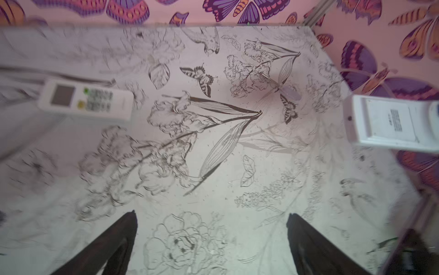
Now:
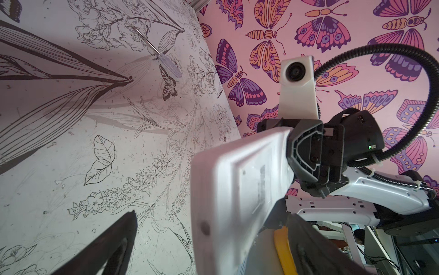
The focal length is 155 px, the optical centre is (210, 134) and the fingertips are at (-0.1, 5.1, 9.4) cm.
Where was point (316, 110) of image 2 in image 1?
out of view
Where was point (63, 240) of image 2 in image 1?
[234, 217]
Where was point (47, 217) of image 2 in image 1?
[226, 201]
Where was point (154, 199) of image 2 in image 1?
[284, 208]
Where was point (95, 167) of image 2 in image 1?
[245, 176]
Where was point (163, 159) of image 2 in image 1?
[289, 175]
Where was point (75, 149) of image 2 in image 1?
[235, 164]
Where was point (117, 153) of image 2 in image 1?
[256, 167]
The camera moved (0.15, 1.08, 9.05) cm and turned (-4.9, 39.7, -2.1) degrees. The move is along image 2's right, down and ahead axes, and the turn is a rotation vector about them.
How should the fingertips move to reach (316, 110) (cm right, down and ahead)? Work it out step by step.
Match in image 1: out of view, so can't triangulate
Estimated depth ≈ 18.6 cm
Right of the camera ≈ 12.8 cm
Down from the camera ≈ -2.7 cm
Offset = (right, down, depth) - fingertips = (12.8, -2.7, 18.6) - (-0.1, 5.1, 9.4) = (12.9, -7.8, 9.2) cm
Between the fingers? no
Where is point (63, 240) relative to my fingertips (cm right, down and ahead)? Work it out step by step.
Match in image 1: (234, 217)
Lens distortion: small
Corrected for the turn = (234, 217) rotated by (4.9, -39.7, 2.1) degrees = (115, 210)
Parallax in x = 115 - 63 = 52 px
Pixels from centre = 115 - 210 = -95 px
Depth = (focal length * move right - pixels from centre * move ahead) / parallax = (155 * 0.15 - (-95) * 9.05) / 52 = (23.25 - (-859.75)) / 52 = 883 / 52 = 17.0 cm
Right of the camera ≈ -16.3 cm
Down from the camera ≈ 10.9 cm
Offset = (right, down, depth) - fingertips = (-16.3, 10.9, 17.0) - (-0.1, 5.1, 9.4) = (-16.2, 5.8, 7.6) cm
Between the fingers? no
